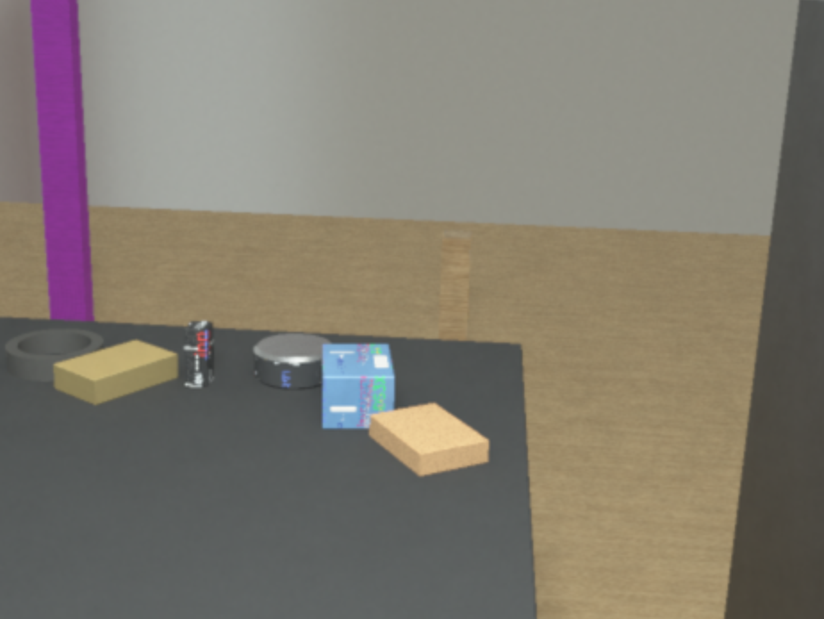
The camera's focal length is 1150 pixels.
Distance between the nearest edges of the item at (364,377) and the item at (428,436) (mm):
6 mm
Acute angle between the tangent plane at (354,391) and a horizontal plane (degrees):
90 degrees
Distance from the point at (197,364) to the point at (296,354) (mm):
102 mm
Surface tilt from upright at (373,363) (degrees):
90 degrees
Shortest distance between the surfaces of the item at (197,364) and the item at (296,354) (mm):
41 mm
